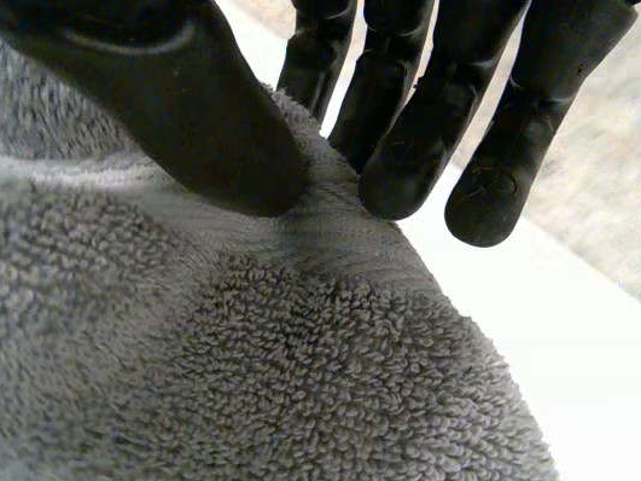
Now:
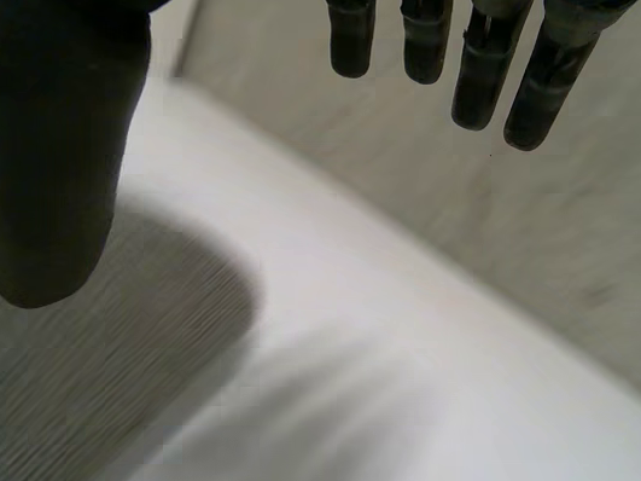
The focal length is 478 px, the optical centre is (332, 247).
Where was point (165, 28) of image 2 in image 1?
out of view
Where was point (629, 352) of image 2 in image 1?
[568, 219]
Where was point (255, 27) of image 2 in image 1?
out of view
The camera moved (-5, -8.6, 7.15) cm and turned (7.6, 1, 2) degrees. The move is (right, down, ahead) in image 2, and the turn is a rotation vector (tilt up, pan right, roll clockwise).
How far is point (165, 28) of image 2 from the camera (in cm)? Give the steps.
In image 1: out of view, so can't triangulate
Estimated depth ≈ 78.7 cm
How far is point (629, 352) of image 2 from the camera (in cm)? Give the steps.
In image 1: (568, 219)
Lens distortion: small
Corrected for the turn = (568, 219) rotated by (-7.6, -1, -2) degrees = (558, 274)
Parallax in y = 274 − 352 = -78 px
Pixels from centre = 274 − 247 = 27 px
Depth = (focal length × move down − pixels from centre × move ahead) ÷ parallax = (478 × (-8.6) − 27 × 7.15) ÷ (-78) = (-4110.8 − 193.05) ÷ (-78) = -4303.85 ÷ (-78) = 55.2 cm
